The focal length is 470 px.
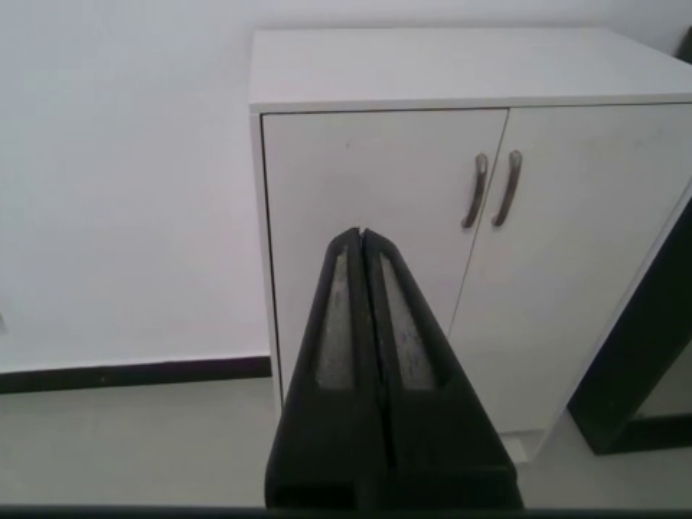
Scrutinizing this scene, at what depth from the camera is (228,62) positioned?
71.5 cm

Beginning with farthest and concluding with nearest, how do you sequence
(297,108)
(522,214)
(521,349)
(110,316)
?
(110,316)
(521,349)
(522,214)
(297,108)

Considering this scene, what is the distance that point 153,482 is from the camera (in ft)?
3.226

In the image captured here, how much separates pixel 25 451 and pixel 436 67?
3.724 ft

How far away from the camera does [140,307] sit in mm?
989

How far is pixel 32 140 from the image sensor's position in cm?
74.0

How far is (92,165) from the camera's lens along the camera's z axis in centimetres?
78.1

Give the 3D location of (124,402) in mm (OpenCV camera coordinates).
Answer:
(-528, 342, 1097)

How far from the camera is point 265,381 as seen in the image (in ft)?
3.825

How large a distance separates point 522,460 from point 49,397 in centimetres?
110.2

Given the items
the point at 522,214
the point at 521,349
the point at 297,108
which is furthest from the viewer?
the point at 521,349

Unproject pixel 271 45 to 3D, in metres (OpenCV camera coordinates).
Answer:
(-0.098, -0.280, 0.619)

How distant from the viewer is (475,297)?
2.249ft

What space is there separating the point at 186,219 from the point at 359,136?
0.492 meters

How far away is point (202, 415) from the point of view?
1088mm

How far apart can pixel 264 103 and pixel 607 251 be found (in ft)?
1.670

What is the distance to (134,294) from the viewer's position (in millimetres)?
966

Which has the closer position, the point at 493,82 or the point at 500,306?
the point at 493,82

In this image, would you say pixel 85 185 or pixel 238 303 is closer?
pixel 85 185

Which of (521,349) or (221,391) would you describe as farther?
(221,391)

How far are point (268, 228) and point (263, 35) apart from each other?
1.022 ft

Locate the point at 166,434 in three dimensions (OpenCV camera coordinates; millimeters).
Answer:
(-409, 399, 1053)

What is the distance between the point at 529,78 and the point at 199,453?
3.152 feet
